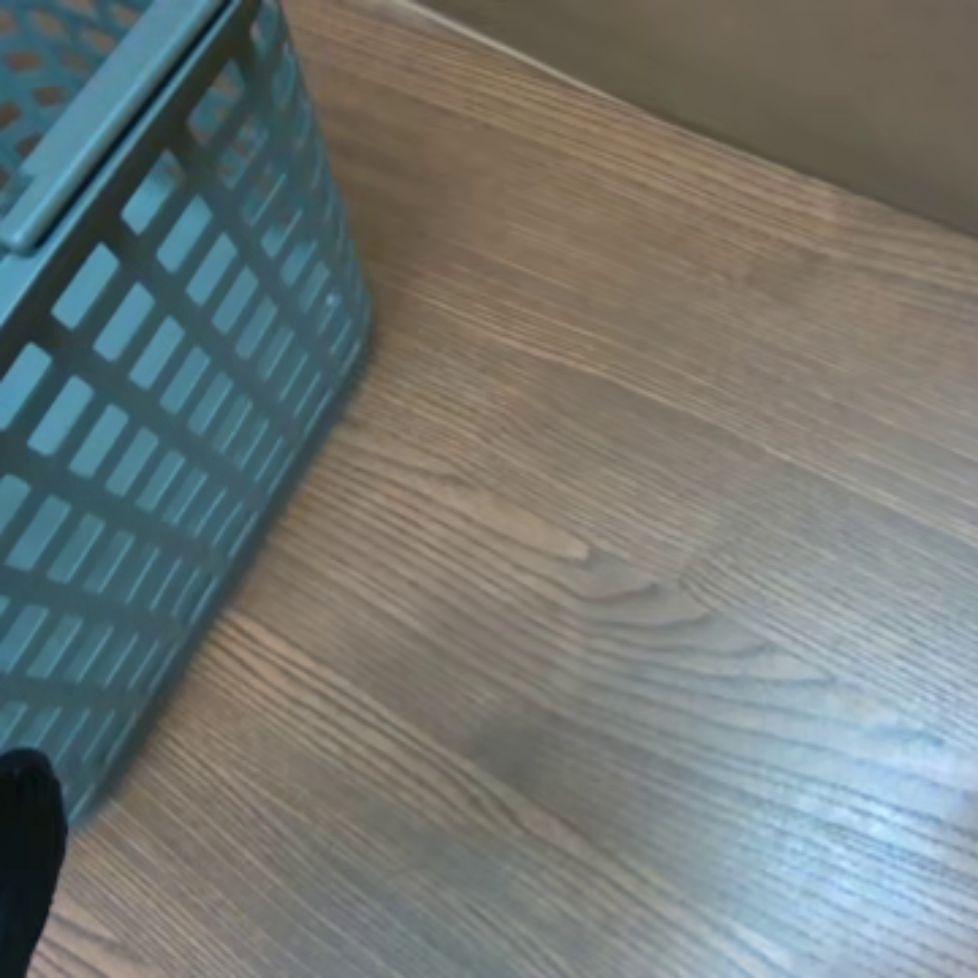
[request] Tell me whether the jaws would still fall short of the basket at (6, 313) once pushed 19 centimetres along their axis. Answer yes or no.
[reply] no
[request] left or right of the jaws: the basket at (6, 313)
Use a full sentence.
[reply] To reach the basket at (6, 313), the hand has to go left.
